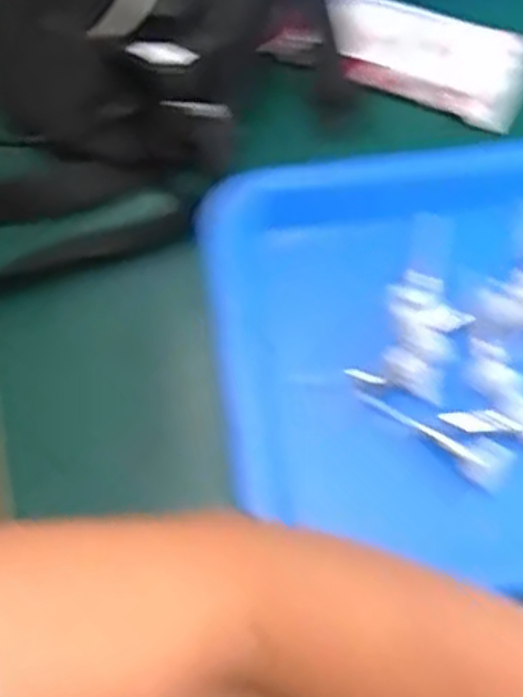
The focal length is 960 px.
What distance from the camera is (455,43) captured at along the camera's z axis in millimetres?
566

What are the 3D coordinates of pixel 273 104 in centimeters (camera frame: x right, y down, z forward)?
(0.7, -14.3, 55.2)

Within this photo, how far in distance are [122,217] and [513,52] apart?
251mm

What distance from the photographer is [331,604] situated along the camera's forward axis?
0.278 m

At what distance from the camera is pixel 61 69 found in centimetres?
52.6

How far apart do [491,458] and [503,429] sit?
1.5 centimetres

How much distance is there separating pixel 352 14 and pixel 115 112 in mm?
157

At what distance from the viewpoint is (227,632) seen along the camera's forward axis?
0.261m

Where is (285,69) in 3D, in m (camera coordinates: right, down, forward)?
(0.014, -0.169, 0.570)

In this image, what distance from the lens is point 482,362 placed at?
44.9 cm

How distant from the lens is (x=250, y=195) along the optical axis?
0.482 m

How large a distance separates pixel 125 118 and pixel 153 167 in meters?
0.031

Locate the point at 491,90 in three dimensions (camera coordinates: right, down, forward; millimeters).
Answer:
(133, -151, 560)

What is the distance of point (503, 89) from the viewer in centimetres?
56.0

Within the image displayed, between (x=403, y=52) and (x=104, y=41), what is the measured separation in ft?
0.570

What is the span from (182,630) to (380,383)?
21.0 cm

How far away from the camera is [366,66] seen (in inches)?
21.92

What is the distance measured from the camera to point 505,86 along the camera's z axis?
1.837ft
